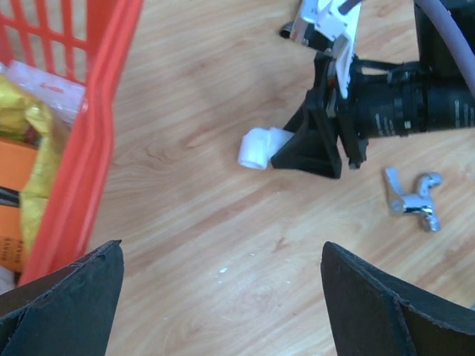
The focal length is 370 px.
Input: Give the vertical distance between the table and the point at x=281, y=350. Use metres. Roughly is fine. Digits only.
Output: 0.00
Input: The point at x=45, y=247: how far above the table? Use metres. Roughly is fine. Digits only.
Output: 0.24
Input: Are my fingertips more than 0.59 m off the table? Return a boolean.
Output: false
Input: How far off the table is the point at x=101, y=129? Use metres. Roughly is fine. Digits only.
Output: 0.24
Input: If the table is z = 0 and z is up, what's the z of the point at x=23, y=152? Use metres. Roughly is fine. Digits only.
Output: 0.12
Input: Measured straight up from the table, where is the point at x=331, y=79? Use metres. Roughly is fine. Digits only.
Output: 0.15
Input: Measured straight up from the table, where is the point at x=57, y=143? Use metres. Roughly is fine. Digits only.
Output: 0.14
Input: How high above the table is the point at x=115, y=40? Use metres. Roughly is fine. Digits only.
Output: 0.24
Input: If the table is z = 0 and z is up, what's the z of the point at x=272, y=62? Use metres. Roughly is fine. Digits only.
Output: 0.00
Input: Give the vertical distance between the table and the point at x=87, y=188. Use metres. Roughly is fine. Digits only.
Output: 0.24
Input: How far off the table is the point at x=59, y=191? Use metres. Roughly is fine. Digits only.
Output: 0.24
